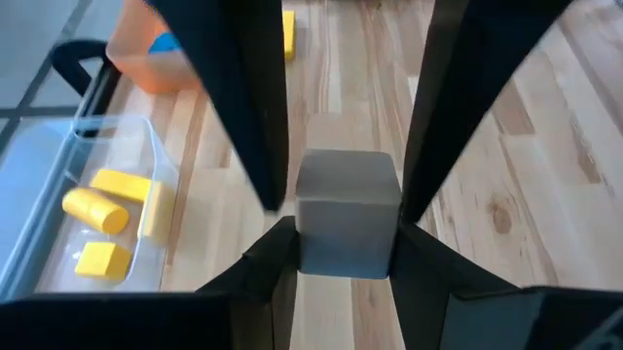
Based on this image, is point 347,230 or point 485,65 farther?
point 347,230

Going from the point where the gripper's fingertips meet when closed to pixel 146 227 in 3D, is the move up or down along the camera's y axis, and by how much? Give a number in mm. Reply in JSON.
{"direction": "down", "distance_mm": 27}

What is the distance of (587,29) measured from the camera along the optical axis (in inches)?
16.78

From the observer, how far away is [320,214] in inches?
3.41

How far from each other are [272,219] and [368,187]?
25.2 cm

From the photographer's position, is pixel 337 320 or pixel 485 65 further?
pixel 337 320

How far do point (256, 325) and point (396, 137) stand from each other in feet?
1.12

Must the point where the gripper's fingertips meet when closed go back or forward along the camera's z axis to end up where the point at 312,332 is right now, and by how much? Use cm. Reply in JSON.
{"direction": "forward", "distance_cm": 16.6}

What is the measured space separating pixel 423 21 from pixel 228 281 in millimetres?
503

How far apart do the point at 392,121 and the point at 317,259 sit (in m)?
0.31

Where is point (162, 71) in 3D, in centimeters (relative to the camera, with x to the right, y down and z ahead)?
(-19.5, -13.7, 40.2)

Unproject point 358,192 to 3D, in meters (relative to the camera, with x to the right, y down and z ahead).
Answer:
(0.012, 0.004, 0.087)

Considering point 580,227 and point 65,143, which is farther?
point 65,143

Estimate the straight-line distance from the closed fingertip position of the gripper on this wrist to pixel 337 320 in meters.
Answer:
0.20

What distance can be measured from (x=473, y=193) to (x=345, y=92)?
196 mm

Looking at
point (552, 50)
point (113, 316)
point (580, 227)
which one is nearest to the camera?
point (113, 316)

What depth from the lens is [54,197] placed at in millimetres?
346

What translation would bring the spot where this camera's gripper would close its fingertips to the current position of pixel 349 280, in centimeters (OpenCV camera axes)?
(2.4, 7.7, 18.5)

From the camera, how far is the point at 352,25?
1.540 feet

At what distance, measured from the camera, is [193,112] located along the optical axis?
412mm

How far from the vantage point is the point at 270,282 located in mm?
63

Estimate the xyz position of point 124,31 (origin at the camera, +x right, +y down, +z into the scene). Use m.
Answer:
(-0.256, -0.198, 0.421)

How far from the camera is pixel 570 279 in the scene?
27.8cm

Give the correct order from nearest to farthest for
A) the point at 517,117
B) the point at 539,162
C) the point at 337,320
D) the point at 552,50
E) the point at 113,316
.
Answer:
the point at 113,316 < the point at 337,320 < the point at 539,162 < the point at 517,117 < the point at 552,50

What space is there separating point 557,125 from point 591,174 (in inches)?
2.57

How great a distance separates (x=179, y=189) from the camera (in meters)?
0.36

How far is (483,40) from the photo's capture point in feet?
0.20
